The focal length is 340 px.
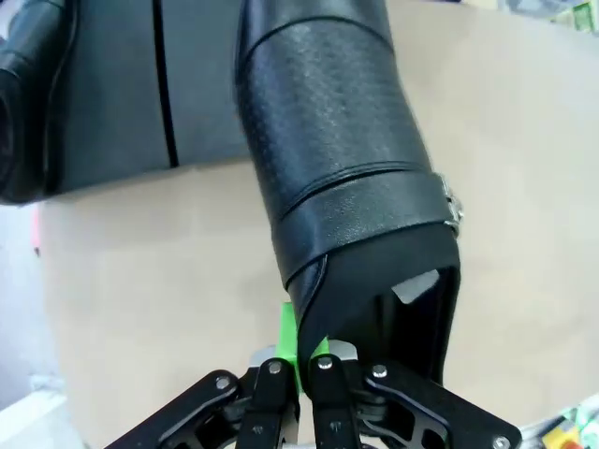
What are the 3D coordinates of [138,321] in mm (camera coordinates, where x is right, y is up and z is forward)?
(-196, -110, 365)

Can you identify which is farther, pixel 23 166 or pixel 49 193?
pixel 49 193

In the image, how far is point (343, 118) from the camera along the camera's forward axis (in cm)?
11.3

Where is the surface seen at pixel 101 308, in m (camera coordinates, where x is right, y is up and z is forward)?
(-0.250, -0.098, 0.366)

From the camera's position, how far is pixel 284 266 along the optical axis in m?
0.12

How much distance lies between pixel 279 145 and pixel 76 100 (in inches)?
12.06

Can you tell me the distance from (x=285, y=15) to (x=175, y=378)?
39.0cm

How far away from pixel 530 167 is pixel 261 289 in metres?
0.36

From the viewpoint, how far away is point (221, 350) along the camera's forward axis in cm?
36.2

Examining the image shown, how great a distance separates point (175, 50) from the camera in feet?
0.92

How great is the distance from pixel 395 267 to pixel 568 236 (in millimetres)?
410

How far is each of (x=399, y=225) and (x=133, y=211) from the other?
13.74 inches

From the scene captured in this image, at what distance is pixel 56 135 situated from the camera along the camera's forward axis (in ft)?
0.95

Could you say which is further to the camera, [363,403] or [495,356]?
[495,356]

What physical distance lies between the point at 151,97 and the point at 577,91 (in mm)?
566

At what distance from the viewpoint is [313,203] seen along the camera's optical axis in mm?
112

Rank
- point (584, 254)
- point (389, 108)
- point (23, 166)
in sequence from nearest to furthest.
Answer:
point (389, 108), point (23, 166), point (584, 254)

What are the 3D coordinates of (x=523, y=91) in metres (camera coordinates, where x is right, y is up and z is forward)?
(0.294, 0.184, 0.356)

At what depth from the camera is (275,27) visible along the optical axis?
0.388 feet

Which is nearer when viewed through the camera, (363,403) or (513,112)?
(363,403)

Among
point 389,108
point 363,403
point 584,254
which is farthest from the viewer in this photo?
point 584,254

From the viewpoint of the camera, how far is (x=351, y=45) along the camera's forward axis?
0.12m

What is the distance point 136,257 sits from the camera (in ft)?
1.20
